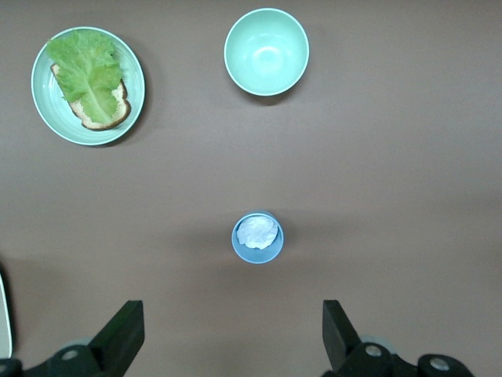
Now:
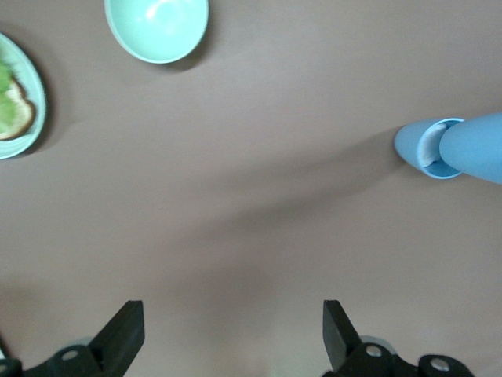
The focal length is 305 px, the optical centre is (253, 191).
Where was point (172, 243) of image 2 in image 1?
[215, 256]
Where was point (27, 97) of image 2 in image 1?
[127, 99]
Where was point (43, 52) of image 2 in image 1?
[152, 66]
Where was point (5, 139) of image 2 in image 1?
[96, 129]
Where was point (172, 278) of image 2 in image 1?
[205, 291]
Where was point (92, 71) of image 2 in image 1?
[188, 89]
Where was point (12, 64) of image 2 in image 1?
[124, 70]
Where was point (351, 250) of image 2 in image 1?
[381, 297]
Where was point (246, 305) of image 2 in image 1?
[270, 333]
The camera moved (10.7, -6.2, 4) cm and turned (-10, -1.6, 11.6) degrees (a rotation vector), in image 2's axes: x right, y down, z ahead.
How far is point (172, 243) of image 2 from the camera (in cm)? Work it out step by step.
Match in image 1: (215, 256)
Lens distortion: small
Without the rotation = (215, 256) rotated by (10, 1.6, -11.6) degrees = (233, 207)
Disparity in x = 233 - 172 = 61 px
Pixels from centre = 233 - 253 = -20 px
Depth = (focal length * move right - pixels from centre * move ahead) / disparity = (305 * 10.7 - (-20) * 4) / 61 = (3263.5 - (-80)) / 61 = 3343.5 / 61 = 54.8 cm
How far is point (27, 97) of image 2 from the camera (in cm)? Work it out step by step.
Match in image 1: (127, 99)
Lens distortion: small
Without the rotation = (127, 99) rotated by (10, 1.6, -11.6) degrees = (107, 68)
Disparity in x = 107 - 27 = 80 px
Pixels from centre = 107 - 253 = -146 px
Depth = (focal length * move right - pixels from centre * move ahead) / disparity = (305 * 10.7 - (-146) * 4) / 80 = (3263.5 - (-584)) / 80 = 3847.5 / 80 = 48.1 cm
